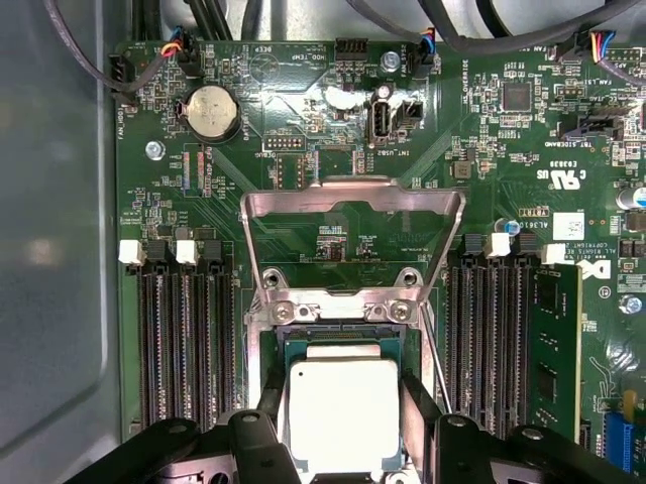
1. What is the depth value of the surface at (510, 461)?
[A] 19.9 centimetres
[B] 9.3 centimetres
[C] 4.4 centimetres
[B] 9.3 centimetres
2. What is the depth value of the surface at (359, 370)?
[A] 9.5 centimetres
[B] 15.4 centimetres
[B] 15.4 centimetres
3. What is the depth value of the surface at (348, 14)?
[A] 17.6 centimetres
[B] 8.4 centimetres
[A] 17.6 centimetres
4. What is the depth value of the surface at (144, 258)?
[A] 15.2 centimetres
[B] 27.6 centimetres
[A] 15.2 centimetres
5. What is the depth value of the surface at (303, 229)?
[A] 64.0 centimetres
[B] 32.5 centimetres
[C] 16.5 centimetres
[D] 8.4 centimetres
[C] 16.5 centimetres
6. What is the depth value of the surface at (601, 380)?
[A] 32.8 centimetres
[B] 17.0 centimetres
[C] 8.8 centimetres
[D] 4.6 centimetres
[B] 17.0 centimetres
